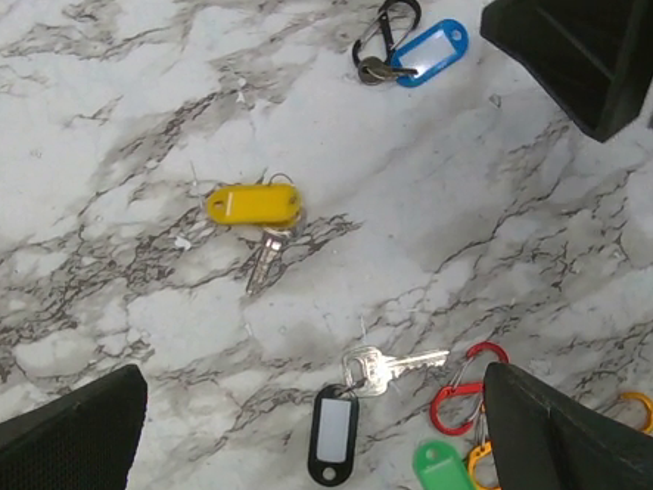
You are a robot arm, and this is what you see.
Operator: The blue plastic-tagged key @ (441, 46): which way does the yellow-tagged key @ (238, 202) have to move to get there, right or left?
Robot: right
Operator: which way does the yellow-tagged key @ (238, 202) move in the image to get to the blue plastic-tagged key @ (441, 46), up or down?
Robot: up
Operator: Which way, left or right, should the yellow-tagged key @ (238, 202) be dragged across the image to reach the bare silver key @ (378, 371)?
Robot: right
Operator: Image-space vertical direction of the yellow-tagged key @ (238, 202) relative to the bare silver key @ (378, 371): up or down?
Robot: up
